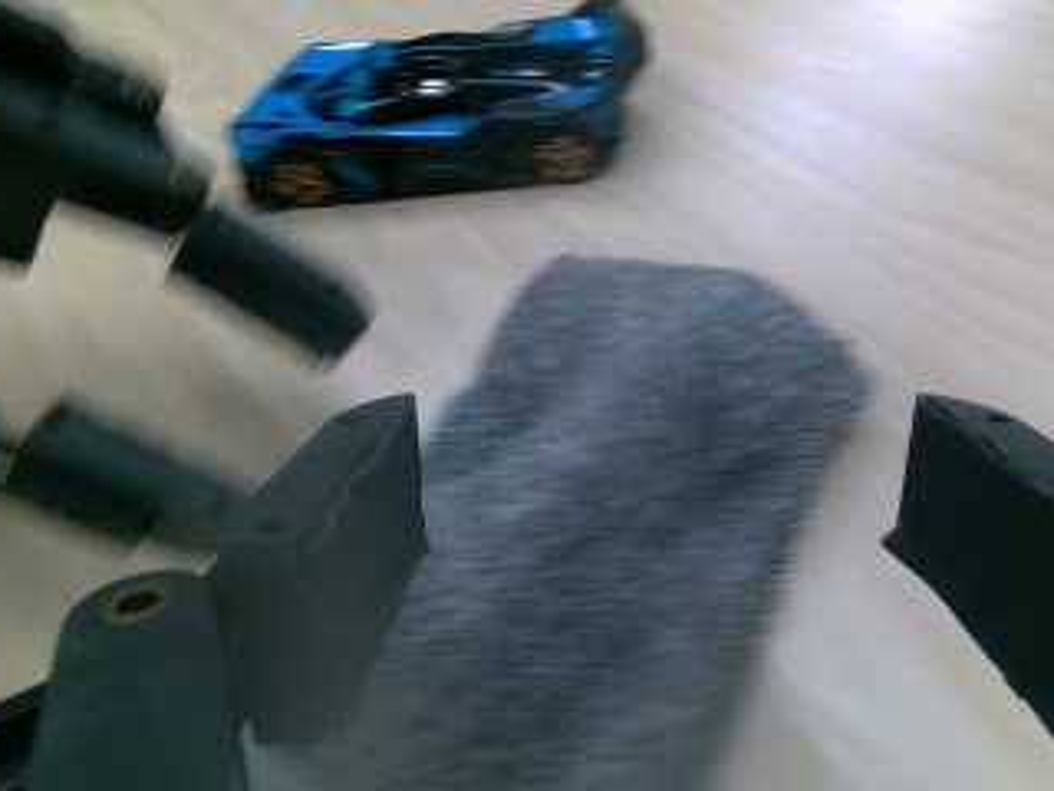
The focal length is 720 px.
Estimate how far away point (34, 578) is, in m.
0.17
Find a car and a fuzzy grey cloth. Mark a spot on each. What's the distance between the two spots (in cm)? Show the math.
Car: pixel (446, 110), depth ≈ 23.3 cm
Fuzzy grey cloth: pixel (640, 436), depth ≈ 17.0 cm
Offset in the image plane ≈ 11.9 cm
Depth offset = 23.3 − 17.0 = 6.3 cm
Total distance = √(offset in the image plane² + depth offset²) = √(11.9² + 6.3²) = 13.5 cm
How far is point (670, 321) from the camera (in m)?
0.18
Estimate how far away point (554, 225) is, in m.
0.24
